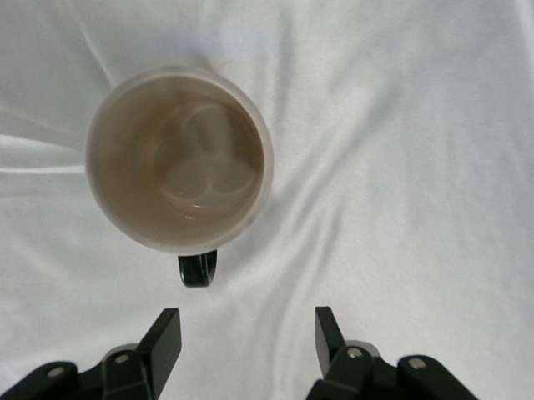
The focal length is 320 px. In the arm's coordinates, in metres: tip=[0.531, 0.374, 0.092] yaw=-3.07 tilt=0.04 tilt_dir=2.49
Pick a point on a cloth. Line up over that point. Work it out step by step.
Cloth: pixel (395, 104)
Spot straight below the gripper: (250, 261)
Gap right in the image ≈ 0.111 m
Gap up in the image ≈ 0.118 m
Image right, in the arm's axes = (cos(yaw), sin(yaw)) = (cos(-3.07), sin(-3.07)) = (-0.997, -0.072)
Image up, in the arm's axes = (-sin(yaw), cos(yaw)) = (0.072, -0.997)
Move = gap right * image right + gap up * image up = 0.111 * (-0.997, -0.072) + 0.118 * (0.072, -0.997) = (-0.102, -0.126) m
New position = tip + move = (0.531, 0.374) + (-0.102, -0.126) = (0.429, 0.248) m
Distance to move = sqrt((-0.102)^2 + (-0.126)^2) = 0.162 m
Lined up before the move (within 0.02 m)? 0.162 >= 0.02, so no
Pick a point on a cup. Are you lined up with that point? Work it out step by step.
Cup: pixel (178, 147)
Spot straight below the gripper: (250, 261)
Gap right in the image ≈ -0.049 m
Gap up in the image ≈ 0.089 m
Image right, in the arm's axes = (cos(yaw), sin(yaw)) = (cos(-3.07), sin(-3.07)) = (-0.997, -0.072)
Image up, in the arm's axes = (-sin(yaw), cos(yaw)) = (0.072, -0.997)
Move = gap right * image right + gap up * image up = -0.049 * (-0.997, -0.072) + 0.089 * (0.072, -0.997) = (0.055, -0.085) m
New position = tip + move = (0.531, 0.374) + (0.055, -0.085) = (0.586, 0.289) m
Distance to move = sqrt(0.055^2 + (-0.085)^2) = 0.101 m
Lined up (within 0.02 m)? 0.101 >= 0.02, so no
